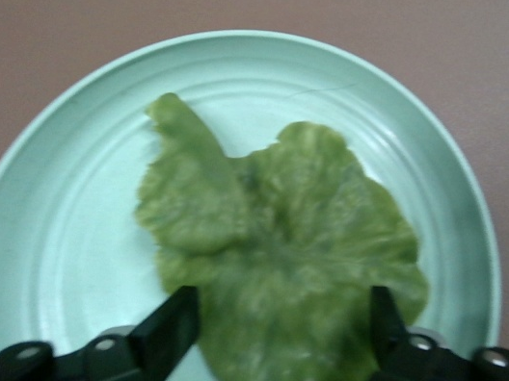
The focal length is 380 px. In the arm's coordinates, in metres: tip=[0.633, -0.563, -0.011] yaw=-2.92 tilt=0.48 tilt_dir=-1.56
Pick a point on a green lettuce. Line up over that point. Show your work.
Green lettuce: at (281, 232)
Spot straight below the gripper: (284, 310)
Gap right in the picture ≈ -0.002 m
Gap up in the picture ≈ 0.033 m
Picture right, in the arm's axes = (cos(yaw), sin(yaw)) = (cos(-2.92), sin(-2.92)) = (-0.976, -0.220)
Picture up, in the arm's axes = (-sin(yaw), cos(yaw)) = (0.220, -0.976)
Move = gap right × picture right + gap up × picture up = -0.002 × (-0.976, -0.220) + 0.033 × (0.220, -0.976) = (0.009, -0.032) m
Target = tip + move = (0.633, -0.563) + (0.009, -0.032) = (0.642, -0.595) m
Length of the move = √(0.009² + (-0.032)²) = 0.033 m
Lined up to begin with (within 0.02 m)? 0.033 ≥ 0.02, so no
